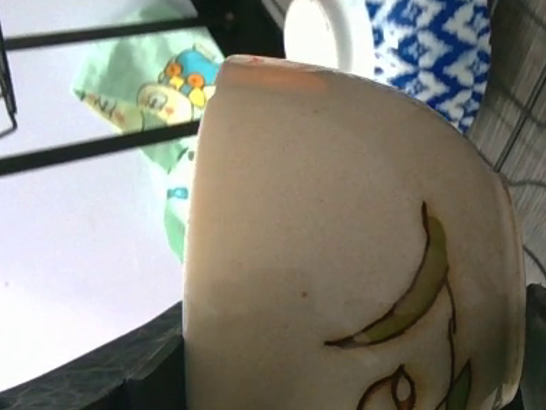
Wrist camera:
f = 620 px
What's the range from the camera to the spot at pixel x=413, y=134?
Estimated at 0.114 m.
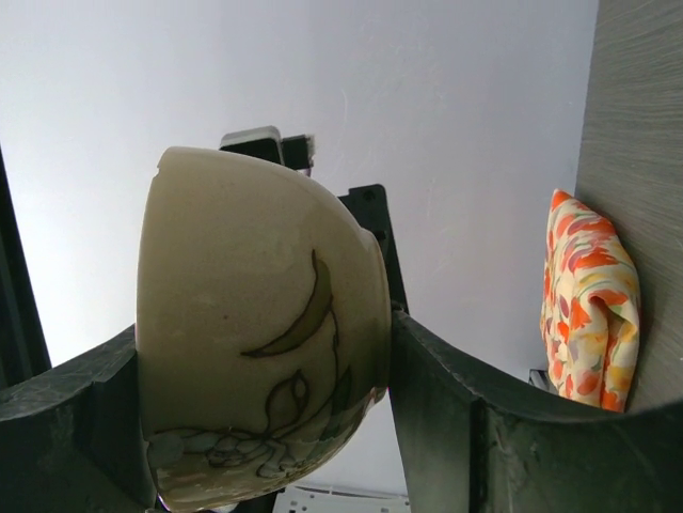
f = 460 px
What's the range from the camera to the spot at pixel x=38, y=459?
Estimated at 0.059 m.
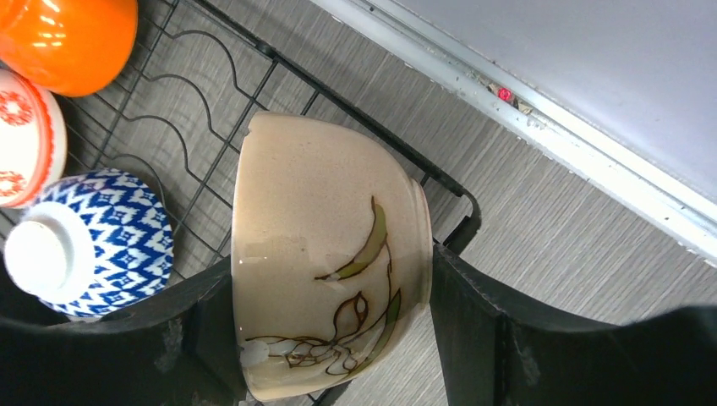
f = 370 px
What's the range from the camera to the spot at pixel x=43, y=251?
Estimated at 0.228 m.
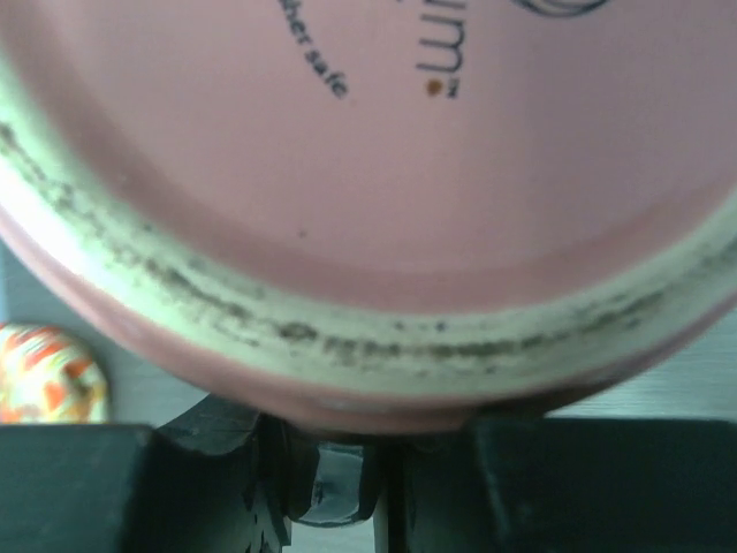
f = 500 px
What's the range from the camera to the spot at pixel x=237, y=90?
Estimated at 0.060 m.
